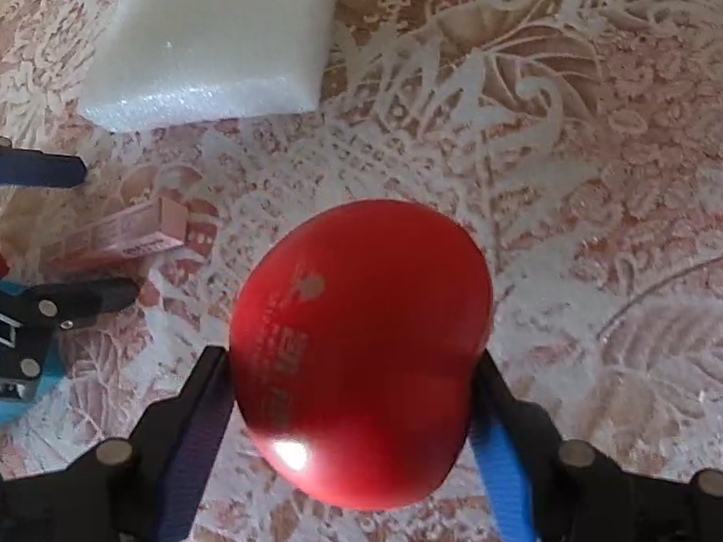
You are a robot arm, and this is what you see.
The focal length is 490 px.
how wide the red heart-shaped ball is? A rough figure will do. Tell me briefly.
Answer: About 54 mm across.
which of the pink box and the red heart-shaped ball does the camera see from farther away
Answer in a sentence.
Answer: I'd go with the pink box.
